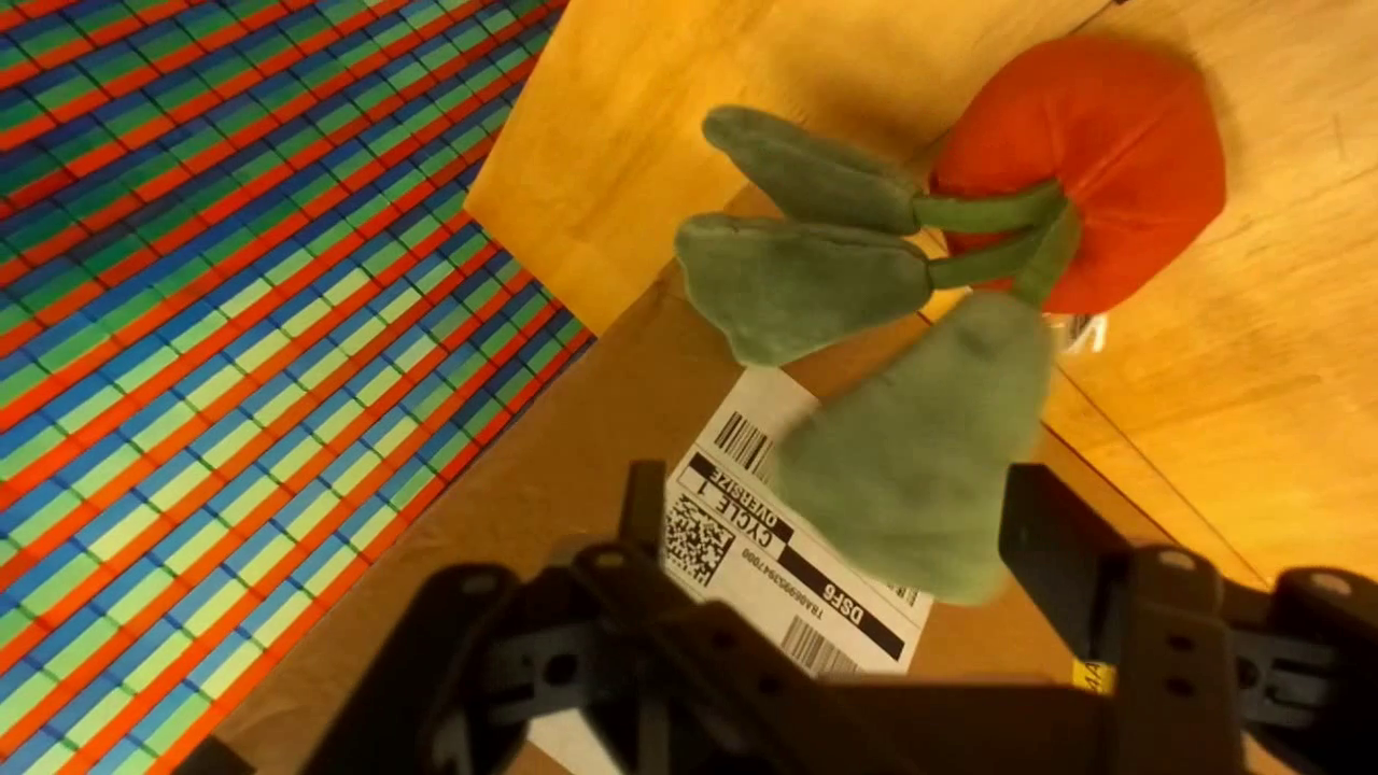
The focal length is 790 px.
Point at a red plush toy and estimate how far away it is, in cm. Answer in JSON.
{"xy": [1109, 161], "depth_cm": 22.3}
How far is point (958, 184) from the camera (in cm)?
24.8
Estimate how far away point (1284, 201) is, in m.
0.250
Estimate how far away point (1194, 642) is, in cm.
9.3
